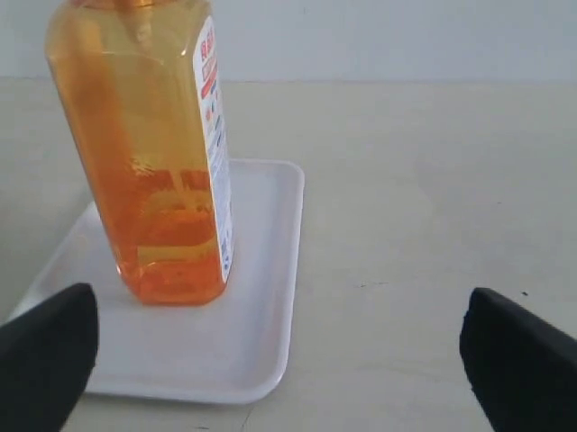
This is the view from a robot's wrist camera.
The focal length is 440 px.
- Nearer to camera: the orange soap bottle at (154, 162), or the white tray at (262, 271)?
- The orange soap bottle is nearer the lens.
- Nearer to camera: pixel (238, 348), or pixel (437, 63)?
- Pixel (238, 348) is nearer the lens.
- Nearer to camera: pixel (342, 139), or pixel (339, 393)?
- Pixel (339, 393) is nearer the lens.
